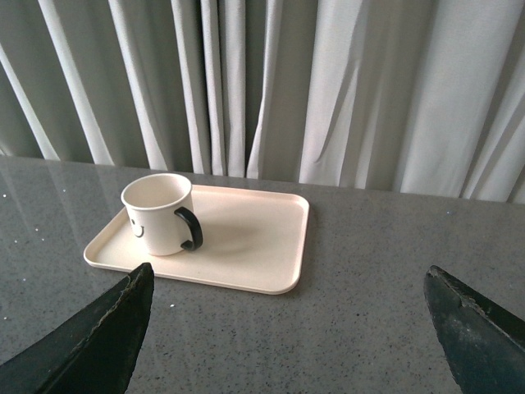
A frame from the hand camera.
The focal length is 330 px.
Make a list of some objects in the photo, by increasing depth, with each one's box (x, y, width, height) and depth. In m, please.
- white mug: [121, 173, 82, 83]; 0.414 m
- beige tray: [84, 185, 225, 110]; 0.490 m
- gray curtain: [0, 0, 525, 203]; 0.496 m

